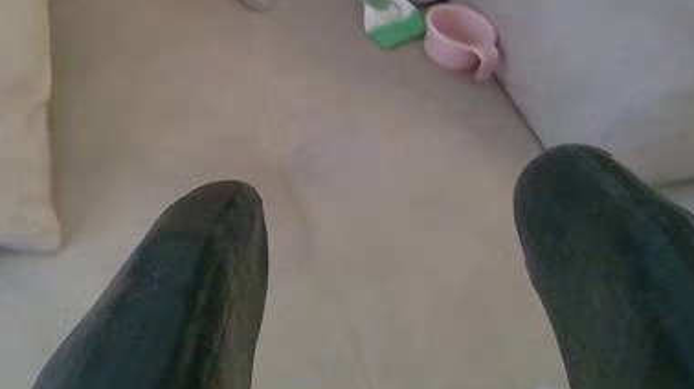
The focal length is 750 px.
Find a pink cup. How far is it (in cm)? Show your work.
Position in the image: (461, 39)
Edges: (426, 25), (498, 53)
Size in the image = sqrt((498 - 426)^2 + (53 - 25)^2) = 77 px
Physical size: about 8.2 cm
Distance from the camera = focal length * physical size / size in the image = 750 * 8.2 / 77 = 79.9 cm
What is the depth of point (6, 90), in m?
0.562
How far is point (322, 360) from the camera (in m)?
0.536
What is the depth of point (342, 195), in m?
0.647
